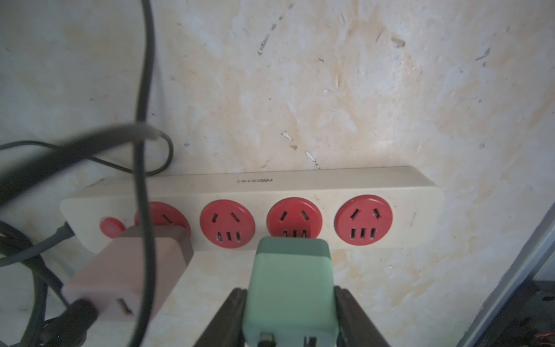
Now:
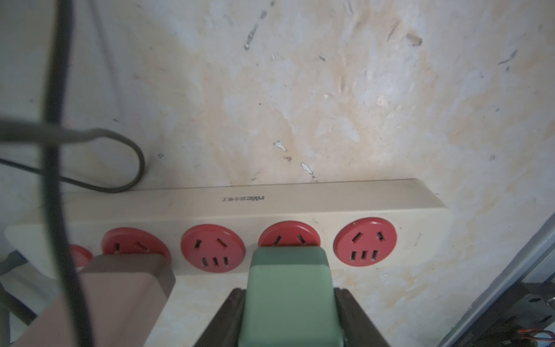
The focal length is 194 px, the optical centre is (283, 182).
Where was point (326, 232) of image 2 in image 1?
[327, 210]
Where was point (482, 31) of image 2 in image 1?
[456, 34]
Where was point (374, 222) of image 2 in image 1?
[370, 199]
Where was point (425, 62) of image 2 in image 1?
[409, 61]
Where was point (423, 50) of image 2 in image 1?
[407, 50]
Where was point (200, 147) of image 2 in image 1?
[219, 137]
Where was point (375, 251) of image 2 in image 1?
[373, 229]
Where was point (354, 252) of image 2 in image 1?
[353, 229]
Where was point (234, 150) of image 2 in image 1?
[248, 139]
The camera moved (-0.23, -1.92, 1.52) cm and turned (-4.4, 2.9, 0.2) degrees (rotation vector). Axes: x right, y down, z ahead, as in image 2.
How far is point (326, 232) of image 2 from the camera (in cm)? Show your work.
Same point in image 1: (327, 210)
Lens distortion: small
Corrected for the turn = (327, 210) rotated by (4.4, -2.9, -0.2) degrees = (317, 195)
Shift in y = 195 - 232 = -37 px
Pixels from centre = 195 - 182 = 13 px
Depth = (focal length · move down - pixels from centre · move ahead) / shift = (194 · (-1.92) - 13 · 1.52) / (-37) = (-372.48 - 19.76) / (-37) = -392.24 / (-37) = 10.6 cm
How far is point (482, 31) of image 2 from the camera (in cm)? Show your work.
Same point in image 1: (456, 34)
Lens distortion: small, but non-square pixels can throw off triangulation
Depth by eye ≈ 8.7 cm
